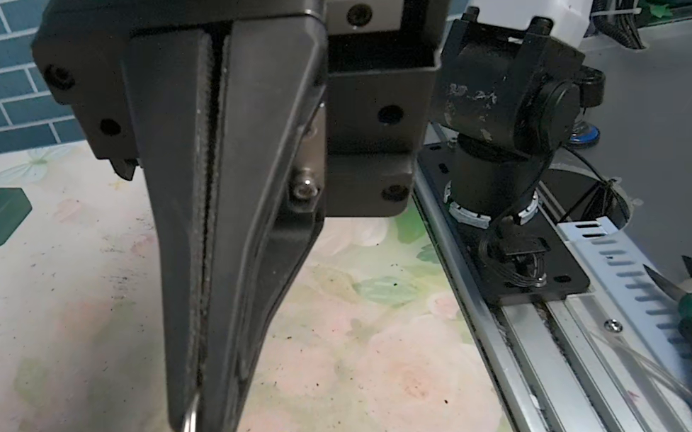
Estimate how far pixel (x=600, y=263) lies from pixel (x=547, y=425) in the physical scene.
(A) 0.242 meters
(B) 0.138 meters
B

Please report the distance between the lens and pixel (x=547, y=425).
(A) 0.324 meters
(B) 0.789 meters
(C) 0.506 meters
A

Estimate how far pixel (x=411, y=430) lies from pixel (x=8, y=209) in the physical scene.
(A) 0.215 meters
(B) 0.308 meters
(C) 0.441 meters
(D) 0.632 meters
C

In the actual world, pixel (x=273, y=137) is how far from pixel (x=330, y=388)?
(A) 0.511 meters
(B) 0.966 meters
(C) 0.143 meters
(D) 0.270 meters
D

how about pixel (x=600, y=263), is it farther than 0.2 meters from the camera
(A) No
(B) Yes
B

How far back from the lens is pixel (x=330, y=388)?
(A) 0.326 meters
(B) 0.206 meters
A

I need to know if pixel (x=8, y=209) is closer than 0.8 meters to the camera.
(A) No
(B) Yes
B

